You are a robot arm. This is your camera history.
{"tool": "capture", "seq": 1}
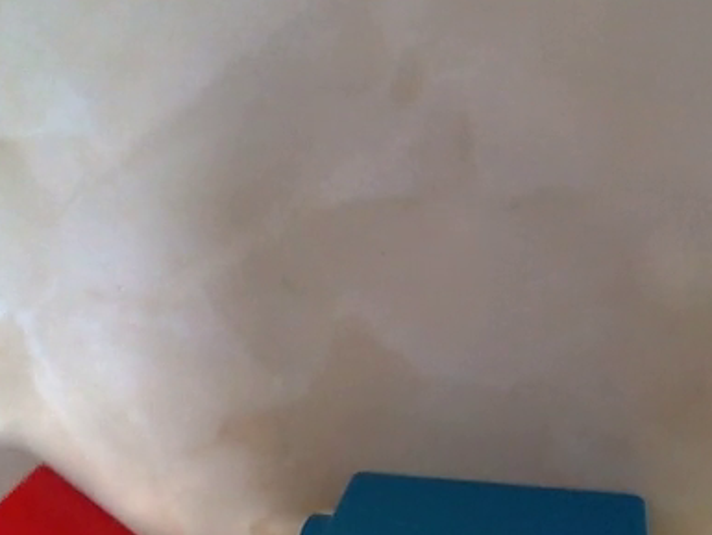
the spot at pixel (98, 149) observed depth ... 9.1 cm.
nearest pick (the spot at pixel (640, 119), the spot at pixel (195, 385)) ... The spot at pixel (640, 119).
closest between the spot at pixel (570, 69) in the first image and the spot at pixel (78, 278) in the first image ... The spot at pixel (570, 69) in the first image.
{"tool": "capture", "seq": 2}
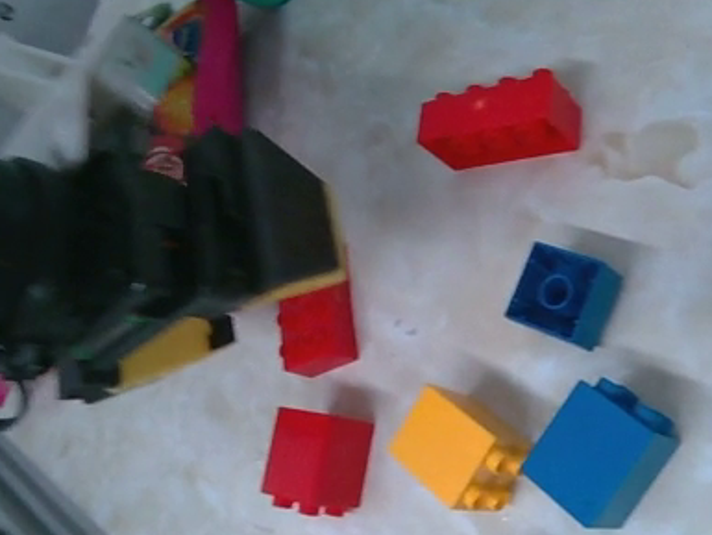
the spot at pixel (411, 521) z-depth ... 30.0 cm.
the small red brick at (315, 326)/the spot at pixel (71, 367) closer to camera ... The spot at pixel (71, 367).
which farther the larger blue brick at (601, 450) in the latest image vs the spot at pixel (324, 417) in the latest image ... The spot at pixel (324, 417) in the latest image.
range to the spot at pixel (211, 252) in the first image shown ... 9.2 cm.
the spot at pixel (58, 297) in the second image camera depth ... 23.2 cm.
